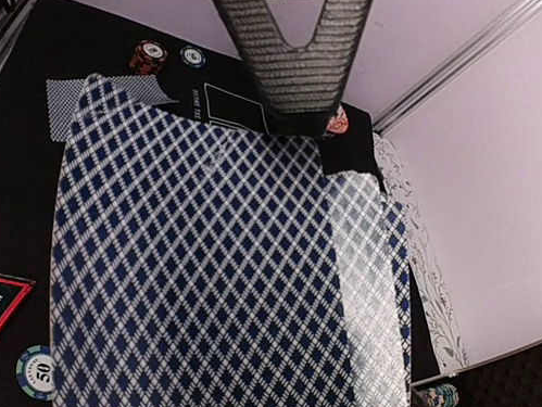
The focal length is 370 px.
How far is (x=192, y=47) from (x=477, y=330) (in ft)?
2.098

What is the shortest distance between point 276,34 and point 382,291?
61mm

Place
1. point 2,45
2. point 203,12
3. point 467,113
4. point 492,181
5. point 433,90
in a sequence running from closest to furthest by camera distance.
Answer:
point 2,45 < point 203,12 < point 492,181 < point 467,113 < point 433,90

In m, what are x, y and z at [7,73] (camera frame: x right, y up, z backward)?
(-0.271, 0.134, -0.297)

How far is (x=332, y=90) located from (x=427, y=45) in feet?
2.245

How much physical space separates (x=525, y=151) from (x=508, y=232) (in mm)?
143

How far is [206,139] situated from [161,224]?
22 mm

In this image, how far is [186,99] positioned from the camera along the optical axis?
1.442 feet

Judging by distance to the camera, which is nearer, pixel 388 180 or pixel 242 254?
pixel 242 254

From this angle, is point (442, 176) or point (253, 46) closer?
point (253, 46)

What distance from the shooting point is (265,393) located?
0.062 m

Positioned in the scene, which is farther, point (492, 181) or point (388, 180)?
point (388, 180)

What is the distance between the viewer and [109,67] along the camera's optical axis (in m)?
0.386

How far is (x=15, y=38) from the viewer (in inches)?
12.75

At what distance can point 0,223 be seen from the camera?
238 millimetres

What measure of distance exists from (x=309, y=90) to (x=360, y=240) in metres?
0.035

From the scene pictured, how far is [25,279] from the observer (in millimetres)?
232

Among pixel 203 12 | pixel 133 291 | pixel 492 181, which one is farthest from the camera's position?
pixel 492 181

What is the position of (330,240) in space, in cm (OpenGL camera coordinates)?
(1.3, -0.8, -8.1)

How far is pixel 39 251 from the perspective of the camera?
0.818 ft

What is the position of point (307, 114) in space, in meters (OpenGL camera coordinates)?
(0.008, 0.019, -0.077)

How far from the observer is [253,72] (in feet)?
0.245

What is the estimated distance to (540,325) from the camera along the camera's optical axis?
0.441 metres
